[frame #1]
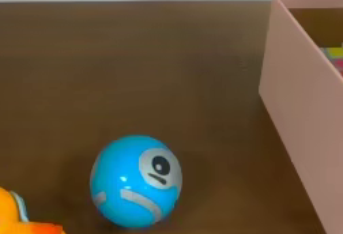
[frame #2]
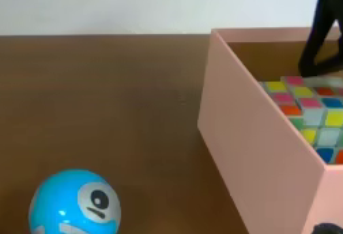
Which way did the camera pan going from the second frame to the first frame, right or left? left
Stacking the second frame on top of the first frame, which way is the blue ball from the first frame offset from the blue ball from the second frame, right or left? right
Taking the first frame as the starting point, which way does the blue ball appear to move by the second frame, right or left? left
